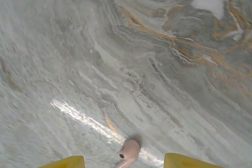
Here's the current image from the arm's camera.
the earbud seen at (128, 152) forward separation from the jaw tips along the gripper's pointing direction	4.6 cm
